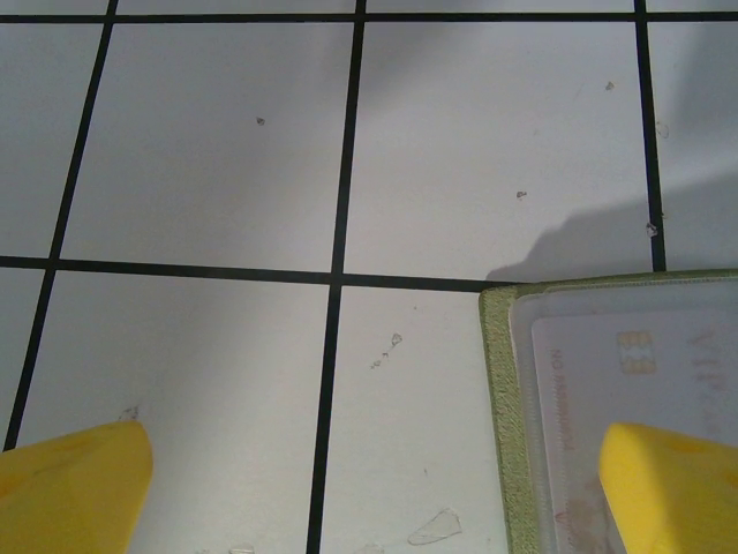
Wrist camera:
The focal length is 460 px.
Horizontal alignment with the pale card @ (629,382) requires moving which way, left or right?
right
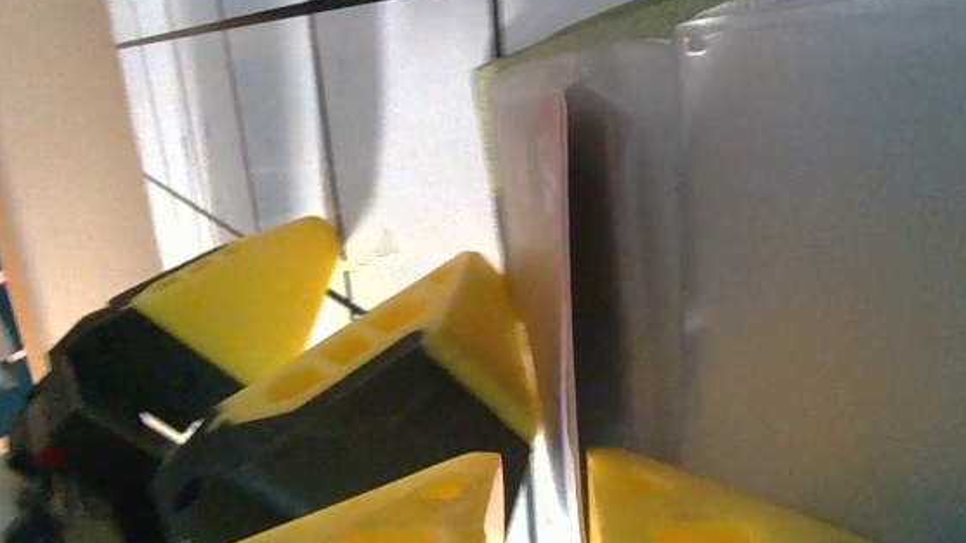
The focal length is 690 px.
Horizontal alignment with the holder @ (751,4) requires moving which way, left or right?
right
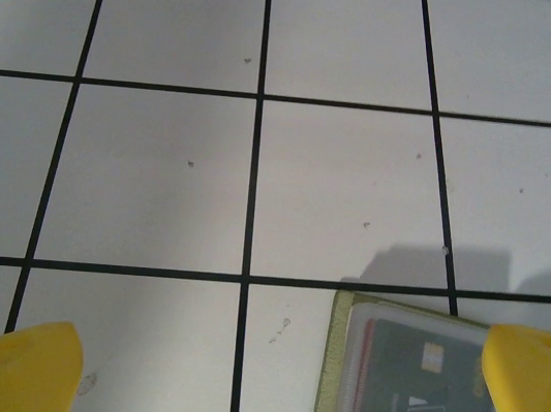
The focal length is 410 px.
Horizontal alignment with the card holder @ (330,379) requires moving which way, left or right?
right
